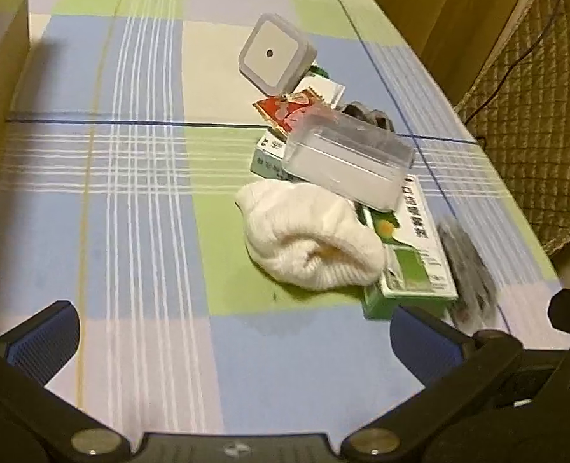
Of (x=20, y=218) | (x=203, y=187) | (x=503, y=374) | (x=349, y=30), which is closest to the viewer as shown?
(x=503, y=374)

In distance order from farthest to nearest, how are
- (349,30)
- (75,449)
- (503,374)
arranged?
(349,30), (503,374), (75,449)

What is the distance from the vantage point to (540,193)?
836 millimetres

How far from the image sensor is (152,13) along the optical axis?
1.572 feet

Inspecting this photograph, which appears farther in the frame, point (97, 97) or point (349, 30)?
point (349, 30)

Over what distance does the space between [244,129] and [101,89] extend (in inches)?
5.21

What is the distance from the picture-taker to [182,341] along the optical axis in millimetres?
269

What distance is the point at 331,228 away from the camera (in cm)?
28.8

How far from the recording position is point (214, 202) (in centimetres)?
34.2

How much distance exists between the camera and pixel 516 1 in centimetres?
91.0

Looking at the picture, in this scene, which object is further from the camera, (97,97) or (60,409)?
(97,97)

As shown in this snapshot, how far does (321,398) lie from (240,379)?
0.05m

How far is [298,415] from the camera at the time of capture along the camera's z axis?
26.1 cm

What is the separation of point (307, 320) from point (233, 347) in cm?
5.4

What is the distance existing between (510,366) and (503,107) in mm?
965

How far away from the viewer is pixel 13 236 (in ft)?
0.90

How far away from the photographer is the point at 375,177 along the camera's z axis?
340 millimetres

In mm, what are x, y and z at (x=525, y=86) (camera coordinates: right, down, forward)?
(500, -283, 851)

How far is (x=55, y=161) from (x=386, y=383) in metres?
0.28

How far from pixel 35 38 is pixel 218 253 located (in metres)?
0.30

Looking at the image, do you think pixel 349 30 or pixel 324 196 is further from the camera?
pixel 349 30

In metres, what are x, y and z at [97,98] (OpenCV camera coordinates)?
(-0.161, -0.114, 0.374)

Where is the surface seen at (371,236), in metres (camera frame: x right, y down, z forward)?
(0.055, 0.004, 0.296)
